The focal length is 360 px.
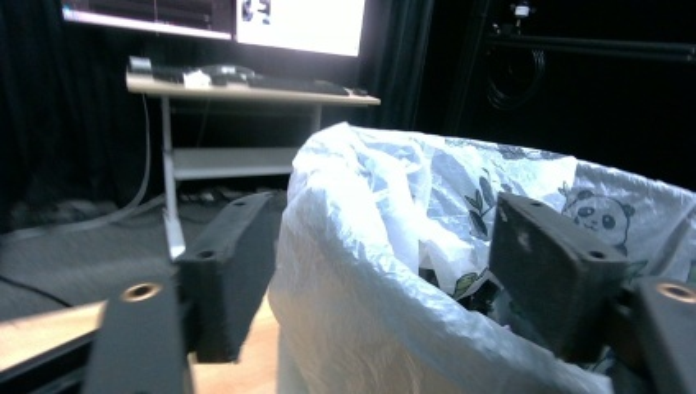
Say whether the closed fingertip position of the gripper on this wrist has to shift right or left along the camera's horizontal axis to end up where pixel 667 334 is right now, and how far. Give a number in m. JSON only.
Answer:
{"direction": "right", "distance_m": 0.039}

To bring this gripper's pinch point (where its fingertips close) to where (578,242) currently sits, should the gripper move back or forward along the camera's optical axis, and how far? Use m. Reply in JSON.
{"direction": "back", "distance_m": 0.041}

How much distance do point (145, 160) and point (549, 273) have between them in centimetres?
202.7

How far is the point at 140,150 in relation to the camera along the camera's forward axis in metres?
1.763

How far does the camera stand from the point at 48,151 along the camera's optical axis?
5.475ft

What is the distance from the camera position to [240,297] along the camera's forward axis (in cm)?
7.5

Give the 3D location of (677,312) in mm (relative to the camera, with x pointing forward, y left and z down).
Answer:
(58, -54, 19)

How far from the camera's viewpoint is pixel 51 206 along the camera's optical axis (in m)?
1.723

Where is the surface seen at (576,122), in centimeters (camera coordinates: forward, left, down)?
(114.2, -73.7, -24.5)

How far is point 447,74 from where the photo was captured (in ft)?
4.613

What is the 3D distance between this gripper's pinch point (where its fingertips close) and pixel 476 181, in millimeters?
156

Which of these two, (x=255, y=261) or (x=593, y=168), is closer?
(x=255, y=261)

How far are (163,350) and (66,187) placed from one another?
2198mm

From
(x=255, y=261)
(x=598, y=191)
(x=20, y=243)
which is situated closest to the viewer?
(x=255, y=261)

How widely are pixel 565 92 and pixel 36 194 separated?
2309mm

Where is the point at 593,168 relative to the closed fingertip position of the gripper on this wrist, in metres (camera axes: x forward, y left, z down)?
(0.146, -0.170, -0.029)

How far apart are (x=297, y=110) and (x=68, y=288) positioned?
4.269 ft

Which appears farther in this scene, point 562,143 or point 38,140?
point 38,140

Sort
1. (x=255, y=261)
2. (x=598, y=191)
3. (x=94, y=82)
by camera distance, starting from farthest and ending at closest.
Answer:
1. (x=94, y=82)
2. (x=598, y=191)
3. (x=255, y=261)

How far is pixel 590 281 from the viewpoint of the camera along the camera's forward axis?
66 millimetres

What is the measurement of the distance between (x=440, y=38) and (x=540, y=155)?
122.7cm

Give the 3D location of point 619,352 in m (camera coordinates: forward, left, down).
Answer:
(0.062, -0.048, 0.027)

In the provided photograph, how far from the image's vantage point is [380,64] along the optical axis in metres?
1.923

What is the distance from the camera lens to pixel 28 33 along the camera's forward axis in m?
1.477

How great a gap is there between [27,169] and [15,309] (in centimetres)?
79.2

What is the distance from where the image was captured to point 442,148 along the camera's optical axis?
248mm

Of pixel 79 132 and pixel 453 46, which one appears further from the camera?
pixel 79 132
